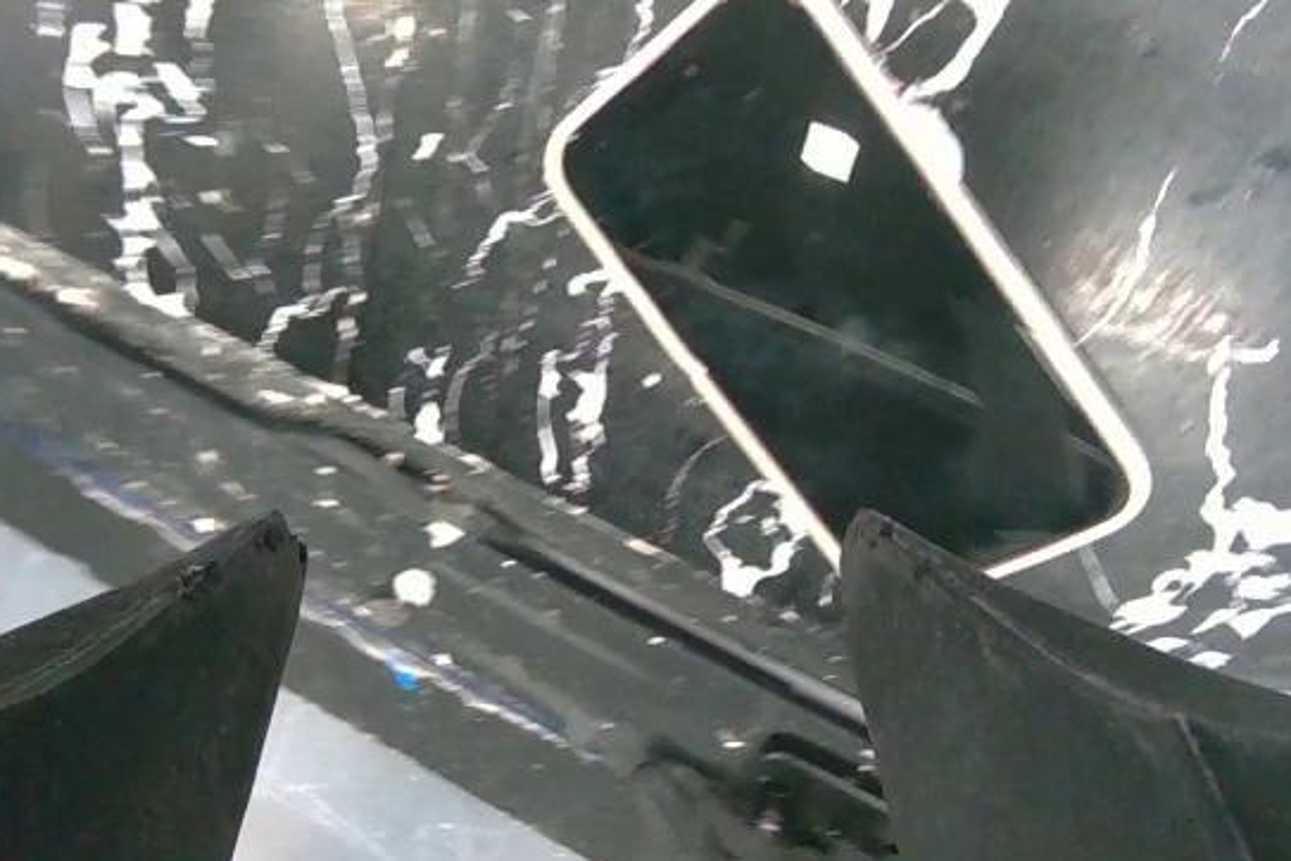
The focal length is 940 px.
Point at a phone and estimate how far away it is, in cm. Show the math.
Location: (778, 215)
Edges: (651, 40), (1048, 557)
Apparent span = sqrt((1048 - 651)**2 + (557 - 40)**2) = 652 px
True span ~ 15.3 cm
Depth = focal length * true span / apparent span = 940 * 15.3 / 652 = 22.1 cm
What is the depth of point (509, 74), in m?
0.23
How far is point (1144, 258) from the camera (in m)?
0.20
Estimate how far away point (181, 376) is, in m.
0.33
